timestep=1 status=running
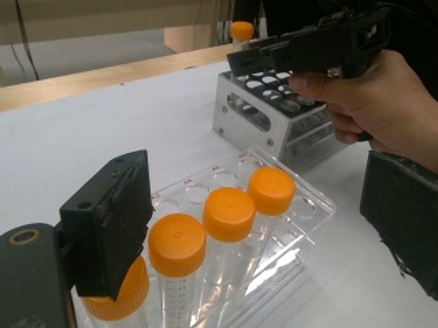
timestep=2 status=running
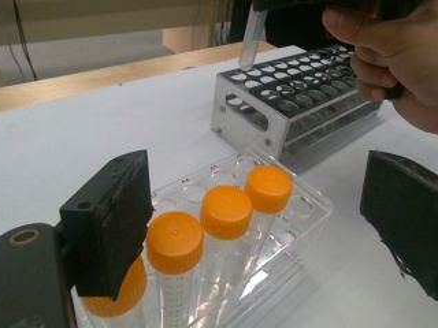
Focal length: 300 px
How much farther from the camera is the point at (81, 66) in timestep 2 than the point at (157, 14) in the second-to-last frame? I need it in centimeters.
40.2 centimetres

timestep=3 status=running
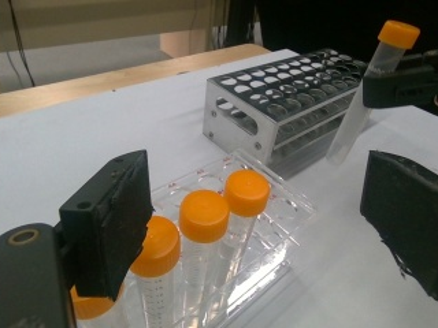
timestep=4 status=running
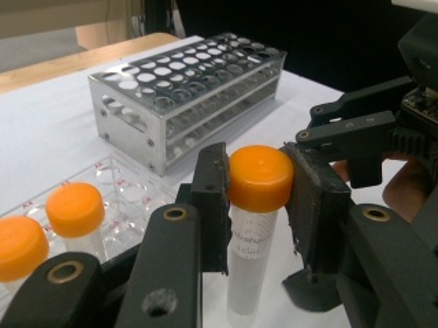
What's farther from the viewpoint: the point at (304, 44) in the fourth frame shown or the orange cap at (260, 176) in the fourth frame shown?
the point at (304, 44) in the fourth frame shown

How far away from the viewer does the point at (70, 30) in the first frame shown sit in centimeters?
about 139.7 centimetres

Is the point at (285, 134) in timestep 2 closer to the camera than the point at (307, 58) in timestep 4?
yes

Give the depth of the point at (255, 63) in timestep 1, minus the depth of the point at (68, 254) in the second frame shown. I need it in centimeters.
21.2 centimetres

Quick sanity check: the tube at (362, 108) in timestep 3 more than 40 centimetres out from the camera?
no

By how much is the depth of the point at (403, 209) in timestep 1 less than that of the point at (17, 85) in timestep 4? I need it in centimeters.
36.2 centimetres

